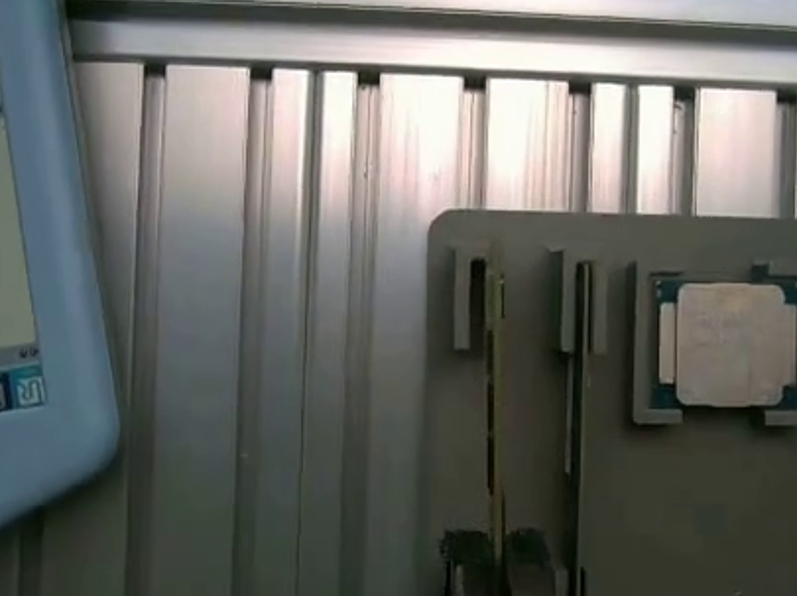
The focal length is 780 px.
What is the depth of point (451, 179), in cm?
29.1
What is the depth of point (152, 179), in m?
0.289
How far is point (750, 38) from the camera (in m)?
0.296
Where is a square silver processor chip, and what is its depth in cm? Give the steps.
Location: (729, 333)
Edge pixels: (660, 345), (796, 345)
Span in pixels = 796 − 660 = 136 px
Physical span ≈ 4.8 cm
Depth = focal length × physical span / span in pixels = 780 × 4.8 / 136 = 27.5 cm
